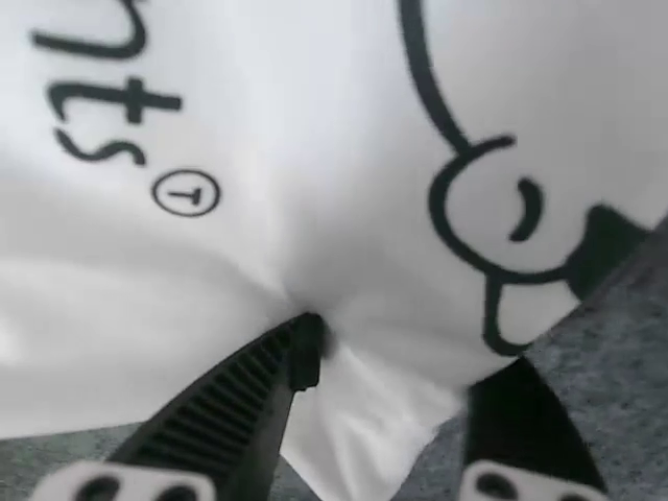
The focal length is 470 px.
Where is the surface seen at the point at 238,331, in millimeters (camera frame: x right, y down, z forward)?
(-25, 24, 131)

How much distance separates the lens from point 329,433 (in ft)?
0.477

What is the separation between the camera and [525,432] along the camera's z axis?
0.085 m

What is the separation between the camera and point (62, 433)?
0.171 meters

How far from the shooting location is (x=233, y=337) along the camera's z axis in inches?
5.20

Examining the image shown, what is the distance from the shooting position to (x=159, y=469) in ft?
0.253

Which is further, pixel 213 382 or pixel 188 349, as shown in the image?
pixel 188 349

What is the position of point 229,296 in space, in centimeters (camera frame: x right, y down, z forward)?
(-2.7, 1.4, 12.7)

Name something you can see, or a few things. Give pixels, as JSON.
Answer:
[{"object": "white shirt", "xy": [313, 125]}]

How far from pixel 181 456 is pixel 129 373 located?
0.229 ft

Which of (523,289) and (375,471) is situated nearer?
(523,289)

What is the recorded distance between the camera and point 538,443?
0.270 ft

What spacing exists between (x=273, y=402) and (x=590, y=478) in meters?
0.059

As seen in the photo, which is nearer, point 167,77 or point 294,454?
point 167,77

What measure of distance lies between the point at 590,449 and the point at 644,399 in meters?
0.028

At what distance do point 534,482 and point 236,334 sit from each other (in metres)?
0.083

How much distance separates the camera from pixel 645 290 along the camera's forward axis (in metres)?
0.110

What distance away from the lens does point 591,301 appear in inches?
4.48
